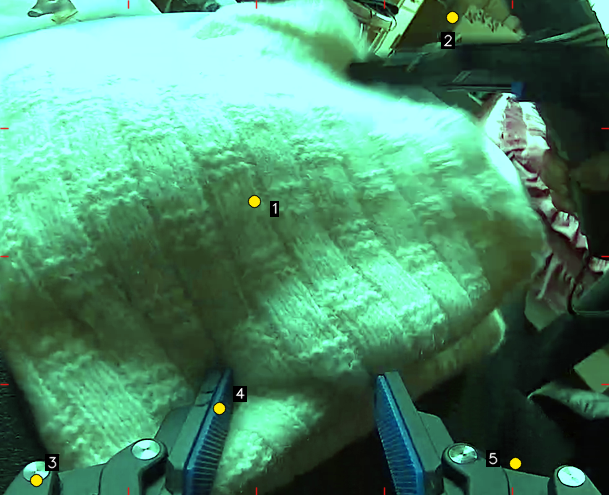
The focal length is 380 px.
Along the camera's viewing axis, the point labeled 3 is 0.056 meters out.
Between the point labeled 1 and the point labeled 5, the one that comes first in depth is the point labeled 1.
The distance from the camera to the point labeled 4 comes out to 0.097 meters.
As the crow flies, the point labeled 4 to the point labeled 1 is 0.063 meters.
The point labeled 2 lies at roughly 2.237 meters from the camera.
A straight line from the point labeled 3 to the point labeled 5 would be 0.253 meters long.
